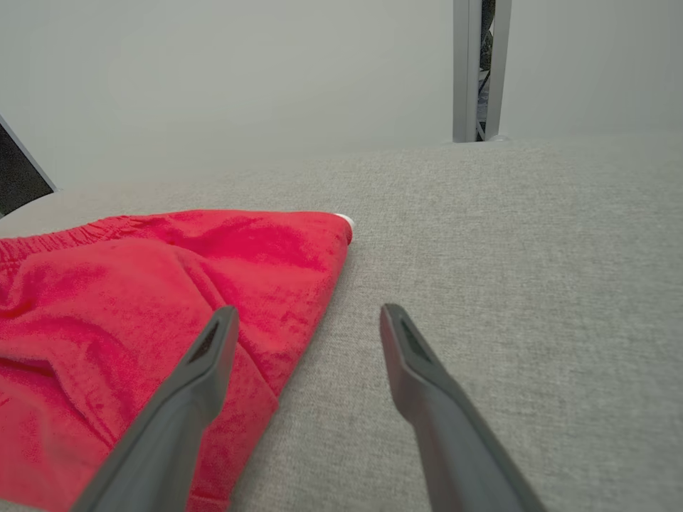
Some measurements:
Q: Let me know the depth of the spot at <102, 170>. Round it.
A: 71 centimeters
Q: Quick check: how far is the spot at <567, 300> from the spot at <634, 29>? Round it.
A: 43 centimeters
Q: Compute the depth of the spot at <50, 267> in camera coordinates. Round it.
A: 12 centimeters
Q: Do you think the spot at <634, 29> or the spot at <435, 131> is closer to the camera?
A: the spot at <634, 29>
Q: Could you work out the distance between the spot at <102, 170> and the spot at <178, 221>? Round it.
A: 70 centimeters
